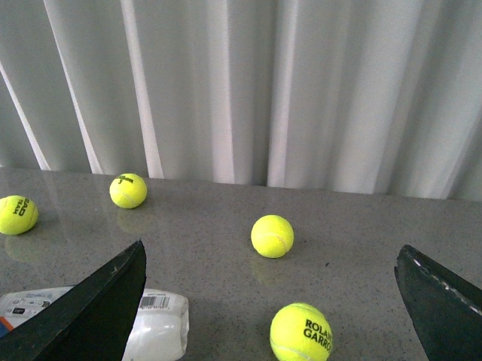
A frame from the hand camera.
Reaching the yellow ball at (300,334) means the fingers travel 5.1 cm to the right, 21.4 cm down and 11.0 cm forward.
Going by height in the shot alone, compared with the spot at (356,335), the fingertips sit higher.
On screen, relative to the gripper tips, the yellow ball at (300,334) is lower.
